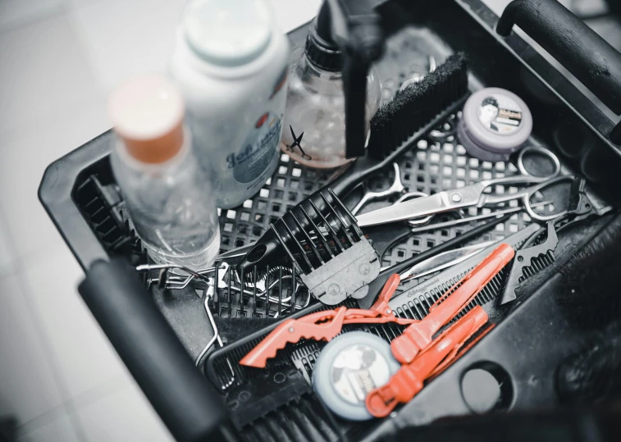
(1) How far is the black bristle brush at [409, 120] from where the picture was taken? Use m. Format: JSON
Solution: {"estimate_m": 0.571}
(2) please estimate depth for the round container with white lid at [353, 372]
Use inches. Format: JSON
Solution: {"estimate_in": 19.5}
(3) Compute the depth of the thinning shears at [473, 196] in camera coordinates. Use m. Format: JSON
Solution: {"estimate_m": 0.569}
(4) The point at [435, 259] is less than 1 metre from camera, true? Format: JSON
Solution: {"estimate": true}
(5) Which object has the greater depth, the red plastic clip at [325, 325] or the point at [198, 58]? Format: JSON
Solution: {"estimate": "red plastic clip at [325, 325]"}
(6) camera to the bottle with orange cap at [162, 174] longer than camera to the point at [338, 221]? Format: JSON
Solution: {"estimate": false}
